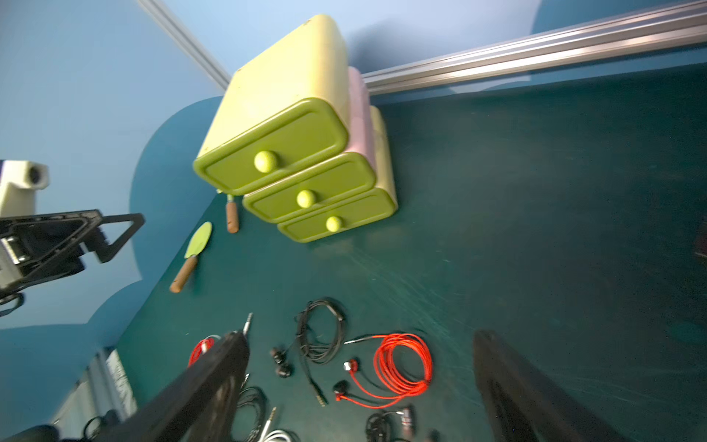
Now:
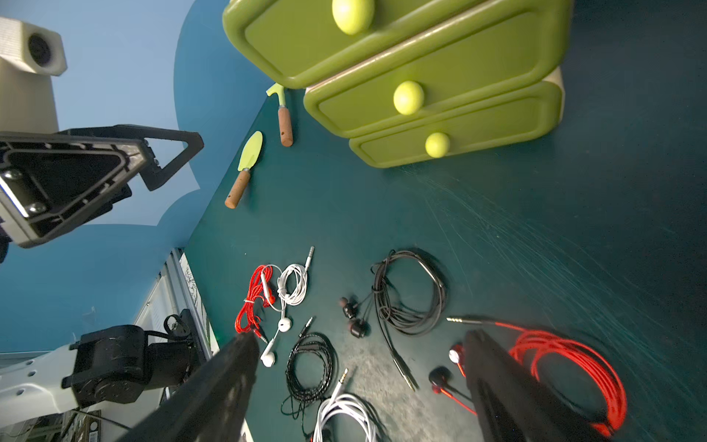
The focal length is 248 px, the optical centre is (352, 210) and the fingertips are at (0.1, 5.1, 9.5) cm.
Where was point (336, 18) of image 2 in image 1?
[257, 166]
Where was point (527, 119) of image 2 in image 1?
[379, 205]
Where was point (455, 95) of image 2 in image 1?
[334, 195]
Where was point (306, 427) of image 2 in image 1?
out of view
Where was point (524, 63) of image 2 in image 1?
[361, 181]
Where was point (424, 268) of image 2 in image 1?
[331, 310]
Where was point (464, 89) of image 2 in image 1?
[337, 192]
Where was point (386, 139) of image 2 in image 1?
[302, 222]
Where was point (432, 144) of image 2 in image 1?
[330, 224]
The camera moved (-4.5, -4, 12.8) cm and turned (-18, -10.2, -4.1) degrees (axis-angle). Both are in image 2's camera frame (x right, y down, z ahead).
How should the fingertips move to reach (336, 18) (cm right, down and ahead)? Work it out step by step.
Match in image 1: (257, 166)
Lens distortion: small, but non-square pixels can throw off triangulation
Estimated depth ≈ 14.6 cm
Right of the camera ≈ -0.9 cm
Down from the camera ≈ -10.5 cm
From the fingertips = (right, down, depth) - fingertips = (-0.9, -10.5, 14.6) - (0.1, 5.1, 9.5) = (-1.0, -15.6, 5.1) cm
Is that point where the fingertips would close? no
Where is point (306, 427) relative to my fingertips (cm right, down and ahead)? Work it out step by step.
Match in image 1: out of view, so can't triangulate
Estimated depth ≈ 28.2 cm
Right of the camera ≈ -5.3 cm
Down from the camera ≈ 23.1 cm
From the fingertips = (right, down, depth) - fingertips = (-5.3, 23.1, 28.2) - (0.1, 5.1, 9.5) = (-5.4, 18.0, 18.7) cm
Is that point where the fingertips would close? no
